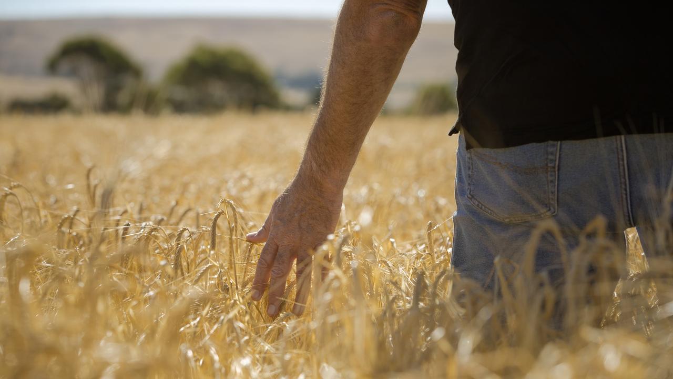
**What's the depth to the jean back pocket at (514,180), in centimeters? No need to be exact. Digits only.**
99

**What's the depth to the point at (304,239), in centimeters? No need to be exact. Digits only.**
106

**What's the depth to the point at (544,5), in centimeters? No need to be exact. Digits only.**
93

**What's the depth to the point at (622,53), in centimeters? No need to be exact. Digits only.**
91

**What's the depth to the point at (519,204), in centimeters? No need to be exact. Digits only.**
100

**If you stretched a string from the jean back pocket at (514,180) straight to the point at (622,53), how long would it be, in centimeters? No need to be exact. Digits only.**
23

